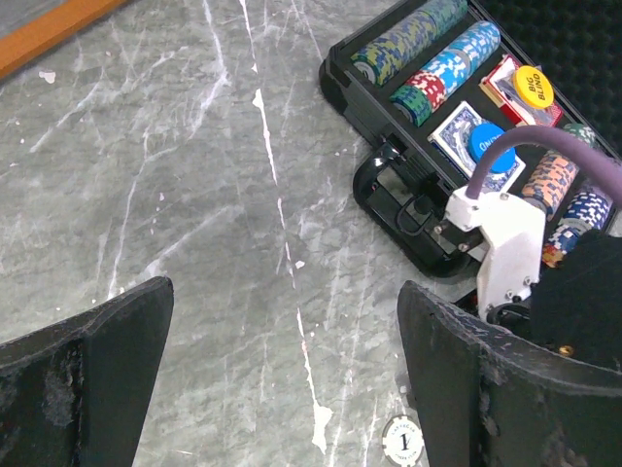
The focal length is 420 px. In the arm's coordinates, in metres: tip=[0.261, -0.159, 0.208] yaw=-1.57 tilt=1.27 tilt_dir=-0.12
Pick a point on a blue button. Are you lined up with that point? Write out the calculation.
Blue button: pixel (485, 131)
Where the gripper would land if it went straight down: (199, 343)
Error right in the image ≈ 0.230 m
Error up in the image ≈ 0.194 m
Image right, in the arm's axes = (cos(yaw), sin(yaw)) = (cos(-1.57), sin(-1.57)) = (0.001, -1.000)
Image up, in the arm's axes = (-sin(yaw), cos(yaw)) = (1.000, 0.001)
Move = error right × image right + error up × image up = 0.230 × (0.001, -1.000) + 0.194 × (1.000, 0.001) = (0.194, -0.230) m
New position = tip + move = (0.261, -0.159) + (0.194, -0.230) = (0.455, -0.389) m
Length of the move = √(0.194² + (-0.230)²) = 0.301 m
Lined up (within 0.02 m)? 0.301 ≥ 0.02, so no
